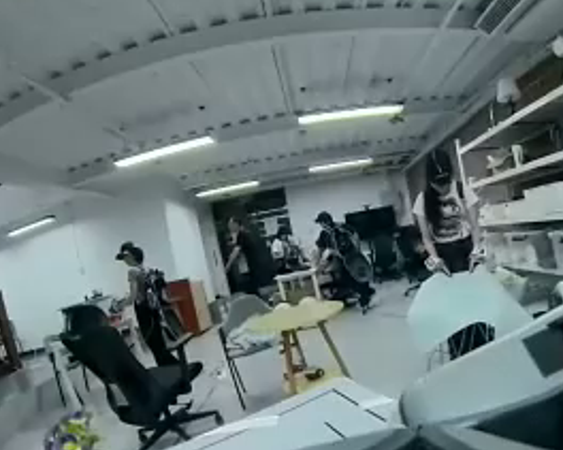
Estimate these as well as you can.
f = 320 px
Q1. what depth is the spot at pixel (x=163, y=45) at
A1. 2.47 metres

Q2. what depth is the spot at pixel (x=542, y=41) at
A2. 2.07 metres

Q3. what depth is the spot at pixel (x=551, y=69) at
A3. 2.18 metres

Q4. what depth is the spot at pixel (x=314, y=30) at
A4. 2.34 metres

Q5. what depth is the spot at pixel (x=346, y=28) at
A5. 2.31 metres

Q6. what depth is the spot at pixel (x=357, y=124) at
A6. 4.60 metres

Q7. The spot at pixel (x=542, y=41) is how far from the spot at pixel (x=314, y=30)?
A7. 1.98 metres

